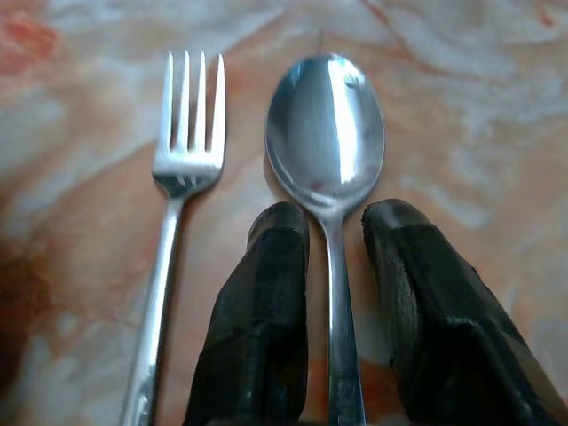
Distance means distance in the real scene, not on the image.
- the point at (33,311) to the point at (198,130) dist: 7.3 centimetres
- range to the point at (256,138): 12.8 centimetres
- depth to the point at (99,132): 12.9 centimetres
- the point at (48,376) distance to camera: 9.2 centimetres
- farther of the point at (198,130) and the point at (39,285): the point at (198,130)
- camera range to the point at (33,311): 9.9 centimetres
